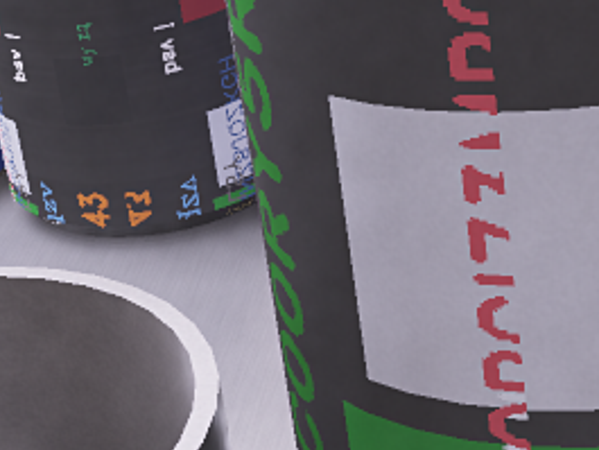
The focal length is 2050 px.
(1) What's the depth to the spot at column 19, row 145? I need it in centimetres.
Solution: 53.1
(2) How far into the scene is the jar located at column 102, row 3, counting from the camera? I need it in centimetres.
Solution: 49.8
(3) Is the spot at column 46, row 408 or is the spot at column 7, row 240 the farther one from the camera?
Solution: spot at column 7, row 240
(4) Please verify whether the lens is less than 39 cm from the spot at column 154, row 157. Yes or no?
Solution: no
